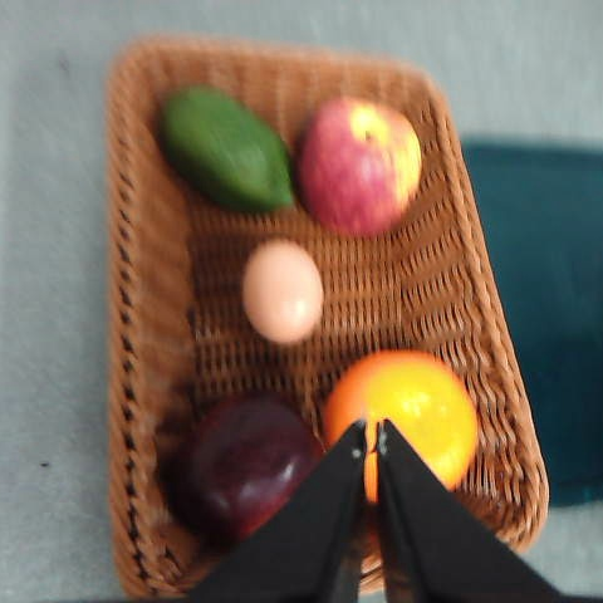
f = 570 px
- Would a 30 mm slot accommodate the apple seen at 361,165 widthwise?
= No
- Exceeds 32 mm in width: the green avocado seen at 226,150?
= Yes
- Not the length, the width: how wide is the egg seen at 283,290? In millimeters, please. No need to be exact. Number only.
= 42
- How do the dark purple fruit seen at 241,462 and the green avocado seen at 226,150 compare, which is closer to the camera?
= dark purple fruit
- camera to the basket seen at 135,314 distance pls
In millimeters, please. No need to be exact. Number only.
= 255
